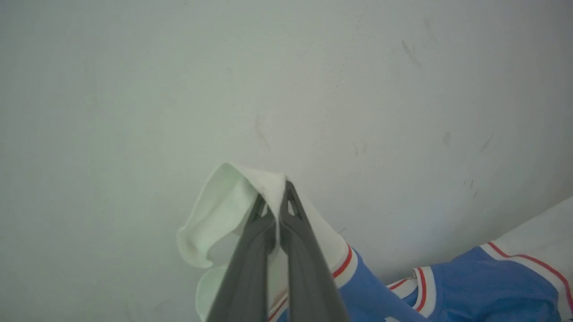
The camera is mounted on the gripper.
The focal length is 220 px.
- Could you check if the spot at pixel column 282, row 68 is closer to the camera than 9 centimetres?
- No.
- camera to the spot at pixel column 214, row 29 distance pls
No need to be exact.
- 14 centimetres.
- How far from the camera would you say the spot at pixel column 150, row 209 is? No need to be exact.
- 19 centimetres.
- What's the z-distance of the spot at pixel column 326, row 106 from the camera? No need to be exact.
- 18 centimetres.
